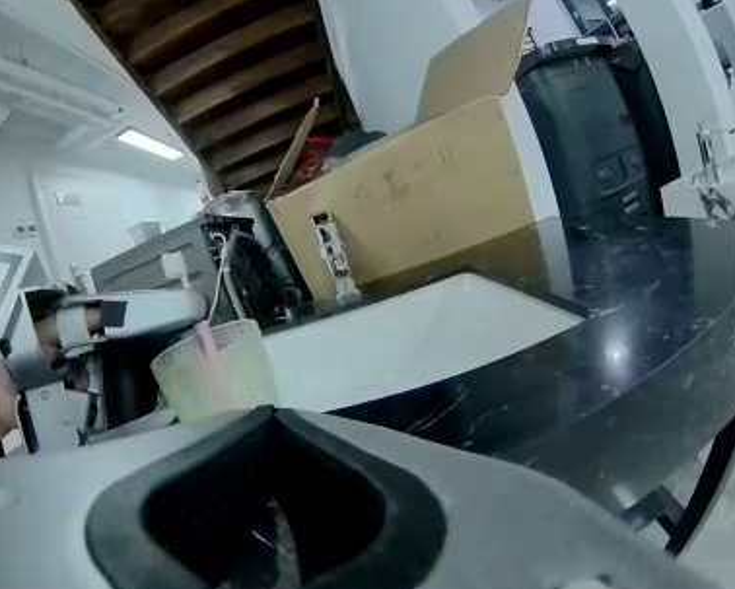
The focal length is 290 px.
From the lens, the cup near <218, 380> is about 14.5 cm away.
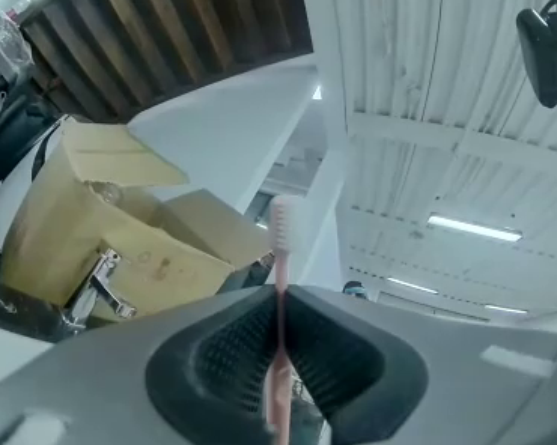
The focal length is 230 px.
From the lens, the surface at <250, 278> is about 176.4 cm away.
